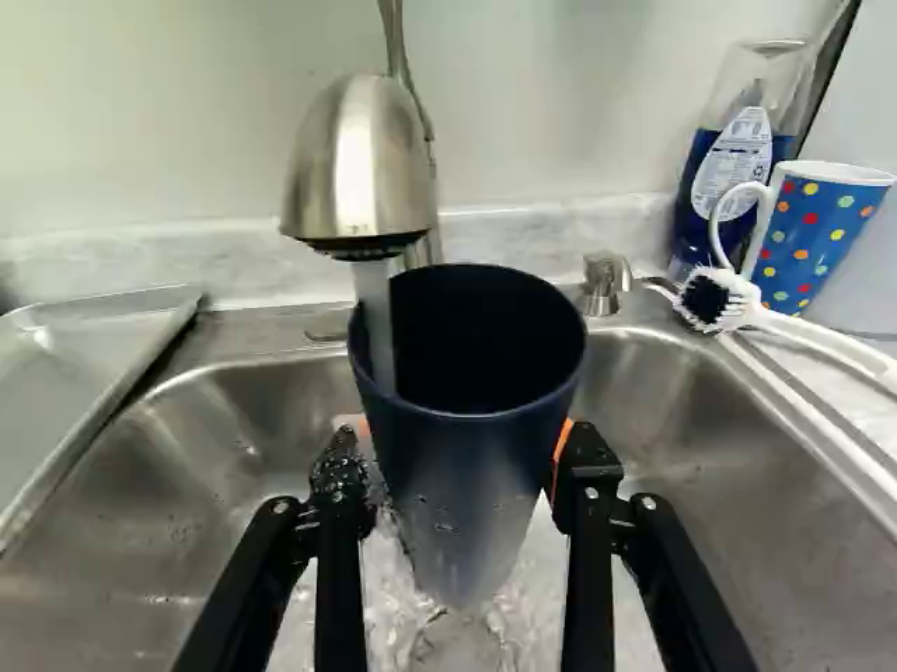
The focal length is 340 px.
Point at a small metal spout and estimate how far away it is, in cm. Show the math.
Pixel: (603, 284)
Edges: (607, 317), (609, 253)
Apparent span = √((609 − 607)² + (317 − 253)²) = 64 px
Real span ≈ 6.9 cm
Distance from the camera = focal length × real span ÷ apparent span = 340 × 6.9 ÷ 64 = 36.7 cm
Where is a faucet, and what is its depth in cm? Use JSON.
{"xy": [358, 168], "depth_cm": 10.0}
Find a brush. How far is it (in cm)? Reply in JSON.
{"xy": [718, 300], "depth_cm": 31.3}
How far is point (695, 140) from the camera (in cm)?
35.6
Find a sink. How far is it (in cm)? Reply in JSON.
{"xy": [240, 436], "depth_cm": 35.1}
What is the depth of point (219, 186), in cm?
36.7
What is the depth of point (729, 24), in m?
0.324
